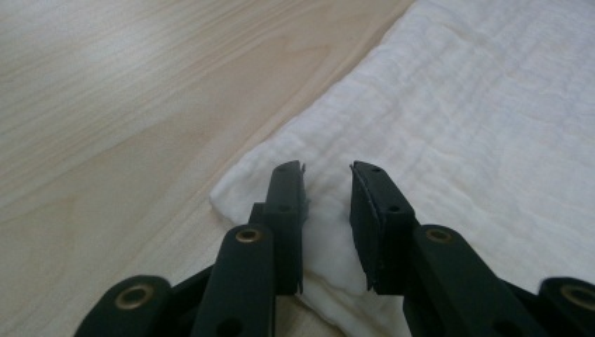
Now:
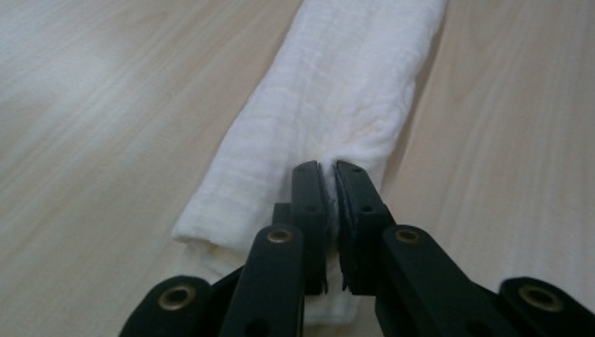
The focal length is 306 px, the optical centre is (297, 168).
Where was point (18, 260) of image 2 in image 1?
hidden
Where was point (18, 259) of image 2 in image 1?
hidden
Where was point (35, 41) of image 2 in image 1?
[194, 47]
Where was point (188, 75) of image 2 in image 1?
[363, 121]
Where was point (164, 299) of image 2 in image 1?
on the gripper
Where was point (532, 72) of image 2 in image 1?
out of view
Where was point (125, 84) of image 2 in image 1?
[295, 119]
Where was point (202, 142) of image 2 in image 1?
hidden
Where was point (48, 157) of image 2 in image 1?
[218, 194]
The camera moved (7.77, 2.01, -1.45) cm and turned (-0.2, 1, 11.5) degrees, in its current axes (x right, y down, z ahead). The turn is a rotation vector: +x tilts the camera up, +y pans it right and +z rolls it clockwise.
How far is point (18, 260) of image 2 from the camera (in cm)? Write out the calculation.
In image 1: hidden, so can't triangulate
Depth by eye: about 11.0 cm
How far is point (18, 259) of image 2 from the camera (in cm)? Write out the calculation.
In image 1: hidden, so can't triangulate
Depth by eye: about 11.0 cm
